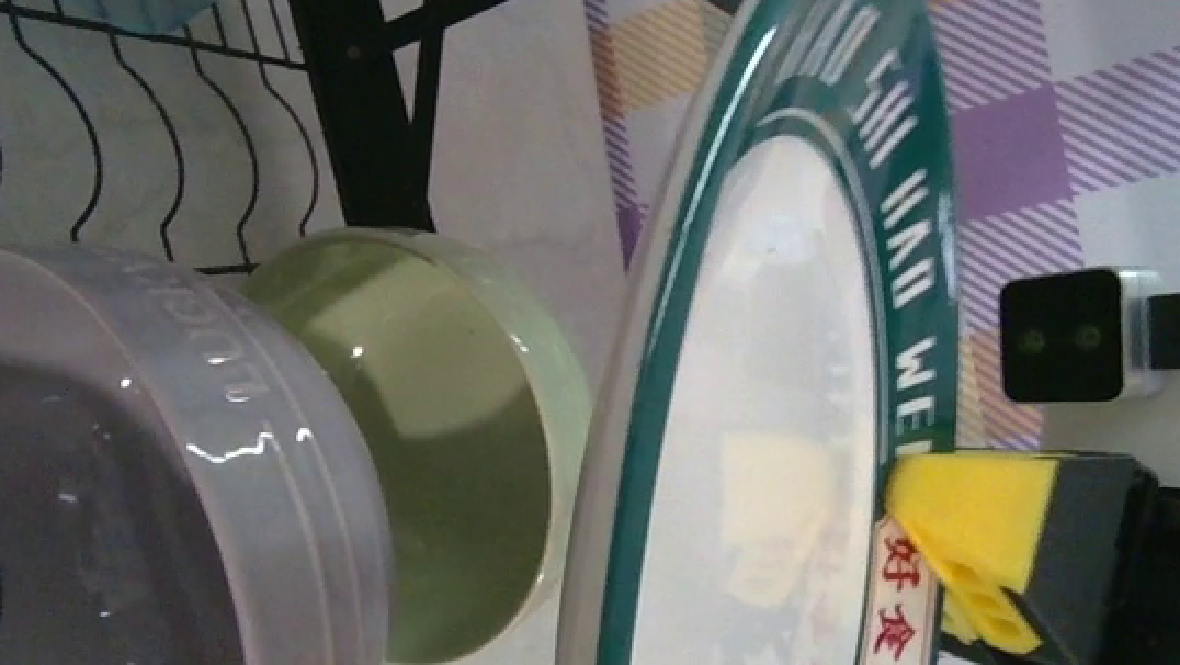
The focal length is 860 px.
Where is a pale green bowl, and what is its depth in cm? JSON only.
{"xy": [459, 378], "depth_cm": 30.1}
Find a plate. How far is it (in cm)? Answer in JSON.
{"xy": [746, 598], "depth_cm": 17.1}
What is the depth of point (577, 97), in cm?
69.9
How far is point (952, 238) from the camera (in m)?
0.198
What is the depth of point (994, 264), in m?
0.679
